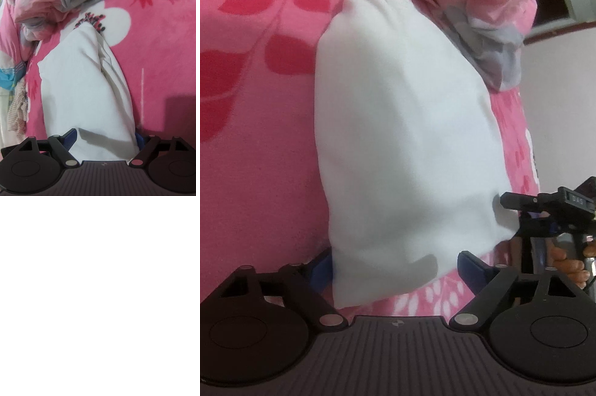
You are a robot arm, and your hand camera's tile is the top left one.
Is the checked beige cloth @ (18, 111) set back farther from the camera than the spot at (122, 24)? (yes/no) Yes
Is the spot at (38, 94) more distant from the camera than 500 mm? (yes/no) No
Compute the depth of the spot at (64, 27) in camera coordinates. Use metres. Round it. Roughly 0.29 m.
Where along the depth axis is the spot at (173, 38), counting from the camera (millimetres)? The depth is 109 mm.
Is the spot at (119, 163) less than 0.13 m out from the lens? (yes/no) Yes
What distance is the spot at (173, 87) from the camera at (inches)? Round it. The spot at (173, 87) sits about 4 in away.
